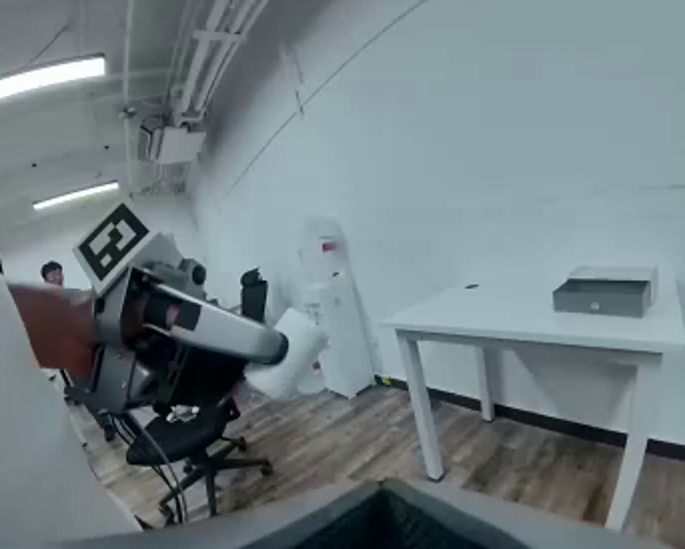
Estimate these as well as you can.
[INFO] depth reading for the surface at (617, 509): 0.4 meters.
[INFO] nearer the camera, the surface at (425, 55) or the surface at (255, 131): The surface at (425, 55).
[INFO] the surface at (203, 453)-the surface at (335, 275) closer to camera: The surface at (203, 453).
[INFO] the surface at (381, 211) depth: 1.7 meters.
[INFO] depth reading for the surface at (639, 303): 0.5 meters.
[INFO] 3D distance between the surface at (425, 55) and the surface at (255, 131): 1.9 meters.
